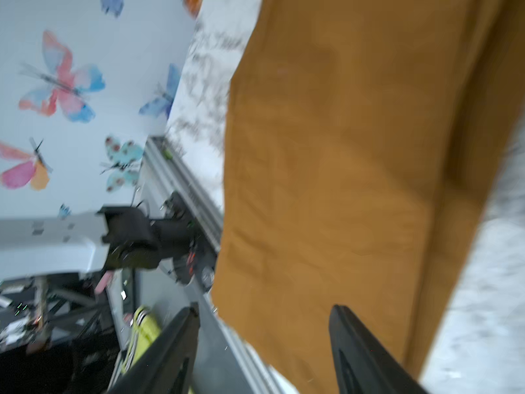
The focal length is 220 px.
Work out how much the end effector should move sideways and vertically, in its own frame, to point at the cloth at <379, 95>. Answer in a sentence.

The sideways and vertical offset from the gripper's axis to the cloth at <379, 95> is 3.5 in right and 3.0 in up.

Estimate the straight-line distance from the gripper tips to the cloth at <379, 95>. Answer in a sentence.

The gap between the jaw tips and the cloth at <379, 95> is about 6.8 in.

